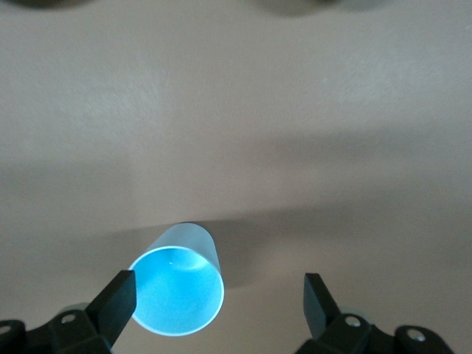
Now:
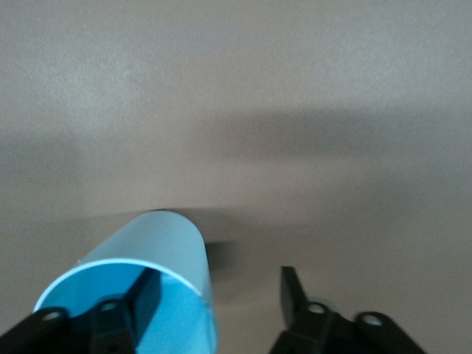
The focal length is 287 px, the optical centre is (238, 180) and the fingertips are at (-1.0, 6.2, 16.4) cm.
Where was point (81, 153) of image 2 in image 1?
[133, 174]
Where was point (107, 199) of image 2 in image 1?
[148, 213]
